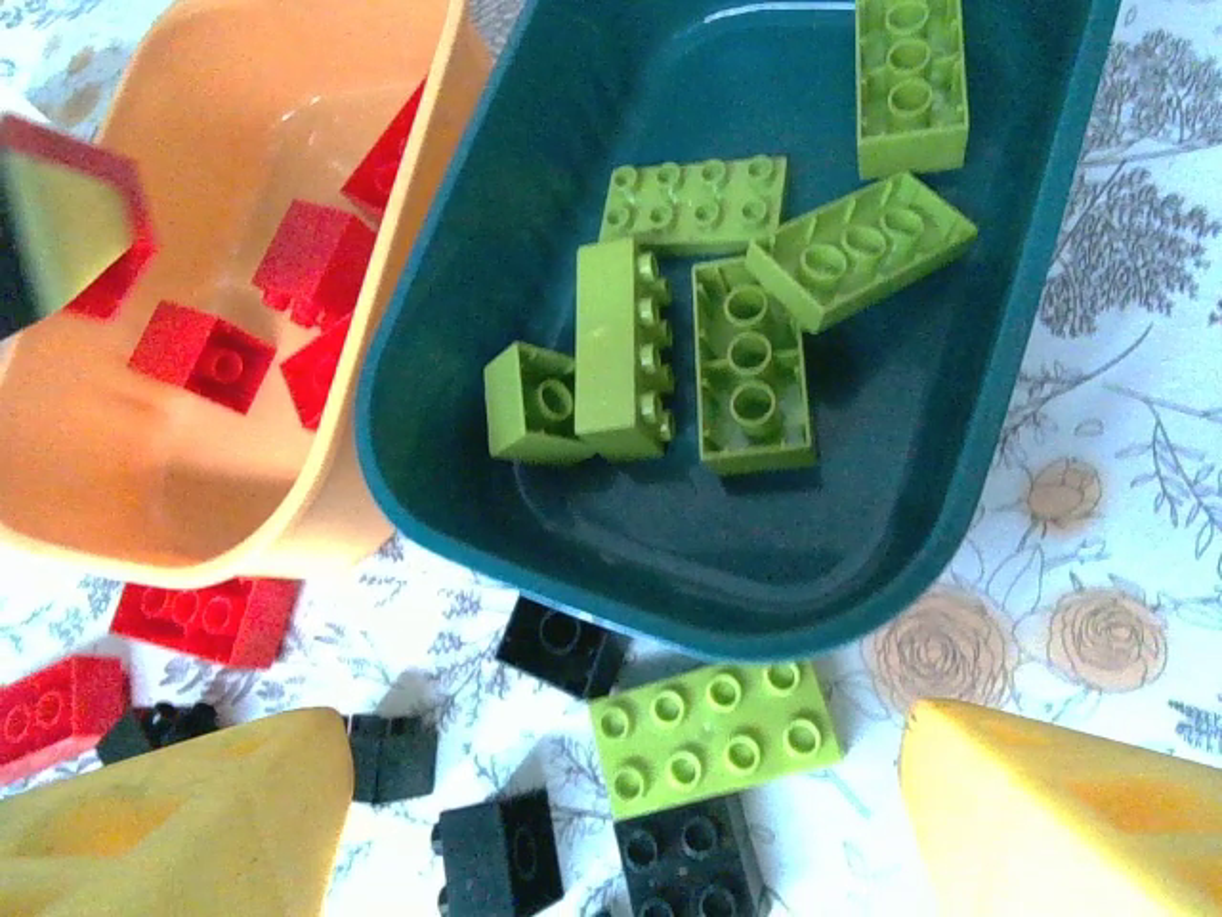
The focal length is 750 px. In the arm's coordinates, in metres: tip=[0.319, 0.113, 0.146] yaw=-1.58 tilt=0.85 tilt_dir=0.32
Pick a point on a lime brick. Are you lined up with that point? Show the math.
Lime brick: at (715, 730)
Going straight down, the gripper lands at: (771, 737)
Error right in the picture ~ -0.015 m
Error up in the picture ~ 0.002 m
Picture right, in the arm's axes = (cos(yaw), sin(yaw)) = (cos(-1.58), sin(-1.58)) = (-0.009, -1.000)
Picture up, in the arm's axes = (-sin(yaw), cos(yaw)) = (1.000, -0.009)
Move = error right * picture right + error up * picture up = -0.015 * (-0.009, -1.000) + 0.002 * (1.000, -0.009) = (0.002, 0.015) m
New position = tip + move = (0.319, 0.113) + (0.002, 0.015) = (0.321, 0.128) m
Length of the move = sqrt(0.002**2 + 0.015**2) = 0.015 m
Lined up (within 0.02 m)? 0.015 < 0.02, so yes
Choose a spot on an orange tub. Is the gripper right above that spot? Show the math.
Orange tub: at (252, 104)
Going straight down, the gripper lands at: (771, 737)
Error right in the picture ~ -0.211 m
Error up in the picture ~ 0.275 m
Picture right, in the arm's axes = (cos(yaw), sin(yaw)) = (cos(-1.58), sin(-1.58)) = (-0.009, -1.000)
Picture up, in the arm's axes = (-sin(yaw), cos(yaw)) = (1.000, -0.009)
Move = error right * picture right + error up * picture up = -0.211 * (-0.009, -1.000) + 0.275 * (1.000, -0.009) = (0.277, 0.209) m
New position = tip + move = (0.319, 0.113) + (0.277, 0.209) = (0.596, 0.322) m
Length of the move = sqrt(0.277**2 + 0.209**2) = 0.347 m
Lined up (within 0.02 m)? 0.347 >= 0.02, so no
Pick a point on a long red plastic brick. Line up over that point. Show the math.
Long red plastic brick: at (62, 707)
Going straight down, the gripper lands at: (771, 737)
Error right in the picture ~ -0.259 m
Error up in the picture ~ 0.013 m
Picture right, in the arm's axes = (cos(yaw), sin(yaw)) = (cos(-1.58), sin(-1.58)) = (-0.009, -1.000)
Picture up, in the arm's axes = (-sin(yaw), cos(yaw)) = (1.000, -0.009)
Move = error right * picture right + error up * picture up = -0.259 * (-0.009, -1.000) + 0.013 * (1.000, -0.009) = (0.015, 0.259) m
New position = tip + move = (0.319, 0.113) + (0.015, 0.259) = (0.334, 0.372) m
Length of the move = sqrt(0.015**2 + 0.259**2) = 0.259 m
Already lined up (within 0.02 m)? 0.259 >= 0.02, so no
